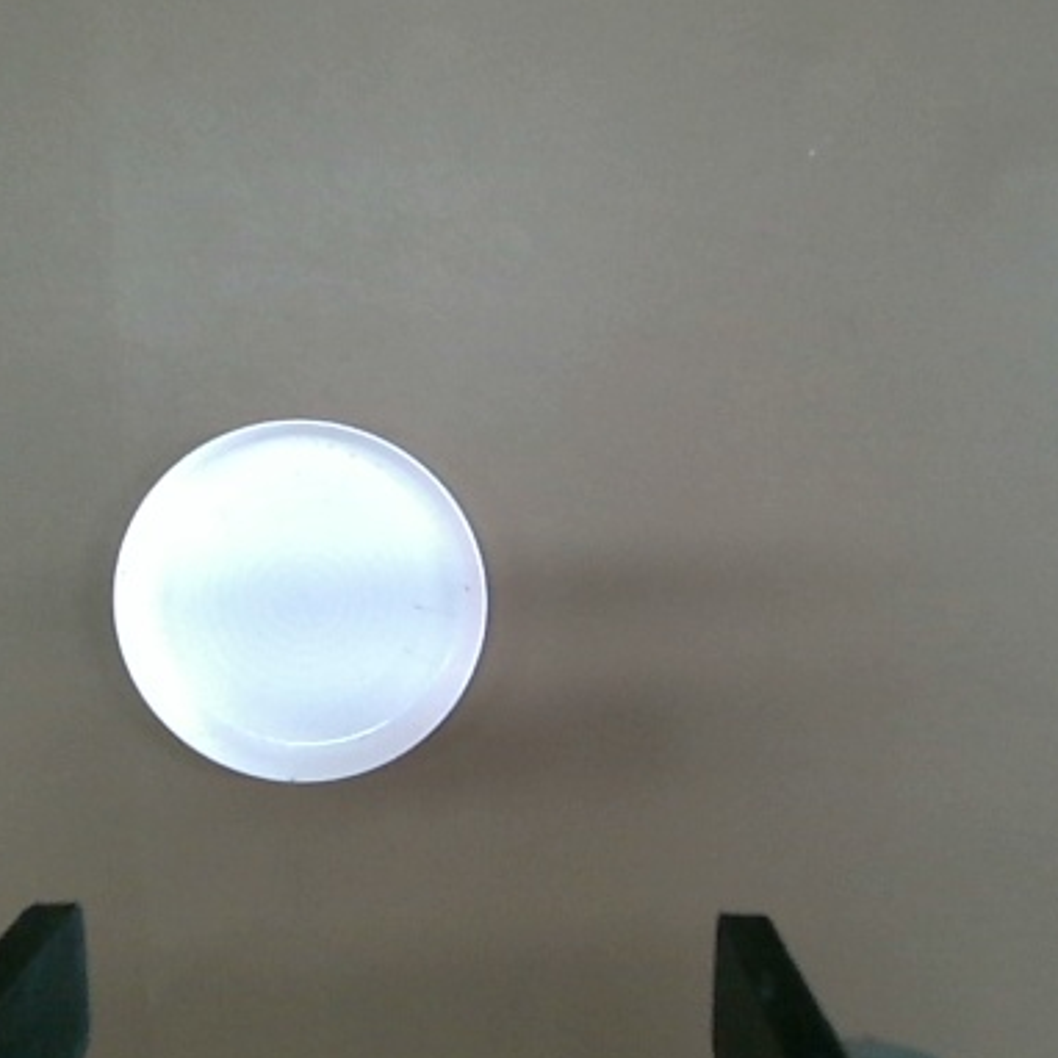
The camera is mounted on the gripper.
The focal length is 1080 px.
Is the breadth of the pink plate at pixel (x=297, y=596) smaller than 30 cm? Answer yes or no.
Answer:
yes
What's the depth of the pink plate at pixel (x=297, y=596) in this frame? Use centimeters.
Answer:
55.4 cm
